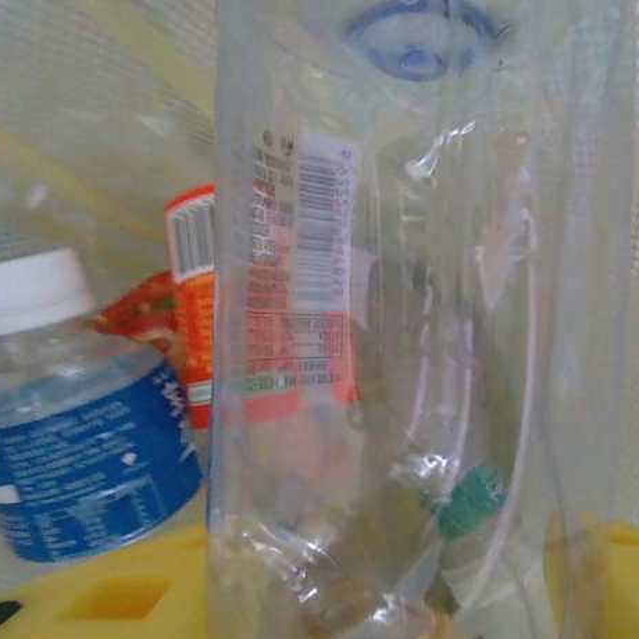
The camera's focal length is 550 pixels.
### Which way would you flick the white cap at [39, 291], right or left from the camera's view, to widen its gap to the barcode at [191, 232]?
Left

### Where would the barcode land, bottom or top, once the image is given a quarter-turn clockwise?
Top

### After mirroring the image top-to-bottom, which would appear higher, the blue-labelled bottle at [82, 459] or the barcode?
The blue-labelled bottle

